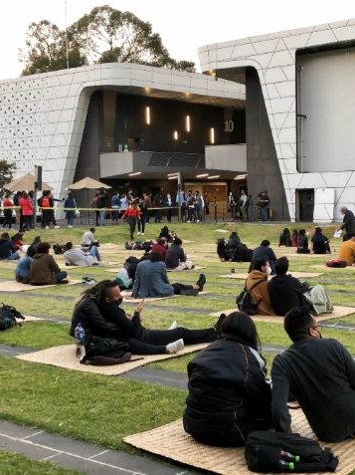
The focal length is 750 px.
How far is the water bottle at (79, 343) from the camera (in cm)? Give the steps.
Edge pixels: (79, 323), (79, 358)
Actual span: about 38.9 cm
Span in pixels = 358 - 323 = 35 px
Distance = focal length * actual span / span in pixels = 750 * 38.9 / 35 = 833.6 cm
